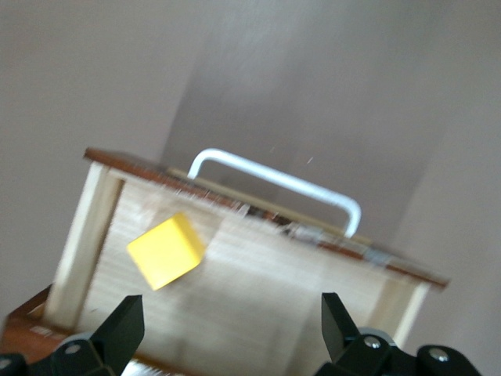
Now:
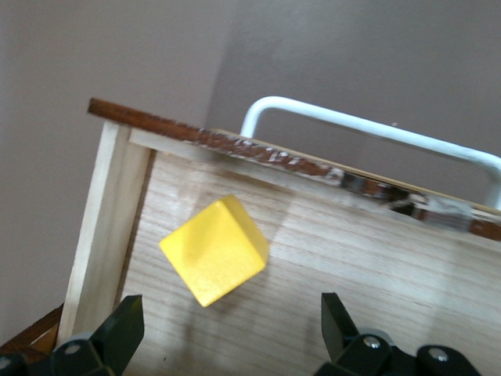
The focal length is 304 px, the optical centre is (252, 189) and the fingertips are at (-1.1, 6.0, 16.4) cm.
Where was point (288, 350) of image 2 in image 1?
[216, 322]
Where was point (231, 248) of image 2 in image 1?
[177, 251]
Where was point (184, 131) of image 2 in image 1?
[150, 174]
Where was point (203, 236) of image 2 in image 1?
[158, 242]
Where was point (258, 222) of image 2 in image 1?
[199, 232]
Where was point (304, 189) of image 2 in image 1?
[229, 213]
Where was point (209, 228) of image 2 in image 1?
[162, 237]
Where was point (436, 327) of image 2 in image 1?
[316, 305]
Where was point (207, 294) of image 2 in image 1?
[158, 282]
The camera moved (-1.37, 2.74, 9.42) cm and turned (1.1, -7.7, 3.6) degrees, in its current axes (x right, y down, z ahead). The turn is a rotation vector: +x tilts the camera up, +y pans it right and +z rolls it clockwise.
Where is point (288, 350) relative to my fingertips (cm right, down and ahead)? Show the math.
In image 1: (216, 322)
Lens distortion: small
Without the rotation = (216, 322) rotated by (-1.1, 7.7, -3.6) degrees = (265, 329)
Parallax in x = 265 - 288 = -23 px
Pixels from centre = 265 - 252 = 13 px
Depth = (focal length * move right - pixels from centre * move ahead) / parallax = (304 * (-1.37) - 13 * 9.42) / (-23) = (-416.48 - 122.46) / (-23) = -538.94 / (-23) = 23.4 cm
Right of the camera = (x - centre x) * depth / focal length = (288 - 252) * 23.4 / 304 = 2.8 cm
Down from the camera = (y - centre y) * depth / focal length = (350 - 189) * 23.4 / 304 = 12.4 cm
Offset = (right, down, depth) - fingertips = (2.8, 12.4, 23.4) - (-1.1, 6.0, 16.4) = (3.9, 6.4, 7.0) cm
Is that point where the fingertips would close? no
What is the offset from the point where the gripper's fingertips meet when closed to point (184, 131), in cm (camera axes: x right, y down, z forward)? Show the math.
In image 1: (150, 174)
Lens distortion: small
Without the rotation = (150, 174) rotated by (-1.1, 7.7, -3.6) degrees = (193, 185)
Parallax in y = 185 - 131 = 54 px
Pixels from centre = 185 - 189 = -4 px
Depth = (focal length * move down - pixels from centre * move ahead) / parallax = (304 * 2.74 - (-4) * 9.42) / 54 = (832.96 - (-37.68)) / 54 = 870.64 / 54 = 16.1 cm
Right of the camera = (x - centre x) * depth / focal length = (184 - 252) * 16.1 / 304 = -3.6 cm
Down from the camera = (y - centre y) * depth / focal length = (131 - 189) * 16.1 / 304 = -3.1 cm
Offset = (right, down, depth) - fingertips = (-3.6, -3.1, 16.1) - (-1.1, 6.0, 16.4) = (-2.5, -9.1, -0.3) cm
Is that point where the fingertips would close? no
